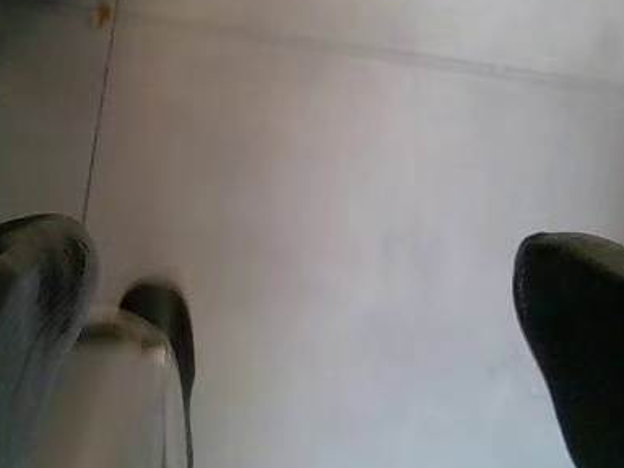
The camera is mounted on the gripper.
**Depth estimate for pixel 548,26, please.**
Close to 679 mm.

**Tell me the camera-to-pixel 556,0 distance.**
Approximately 683 mm.

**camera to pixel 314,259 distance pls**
Estimated at 642 mm.

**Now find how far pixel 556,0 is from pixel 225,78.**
Estimated: 345 mm.

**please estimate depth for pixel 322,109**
Estimated at 637 mm.

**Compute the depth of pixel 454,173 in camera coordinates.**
It's roughly 662 mm from the lens.

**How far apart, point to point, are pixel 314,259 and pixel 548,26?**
Best guess: 331 mm.

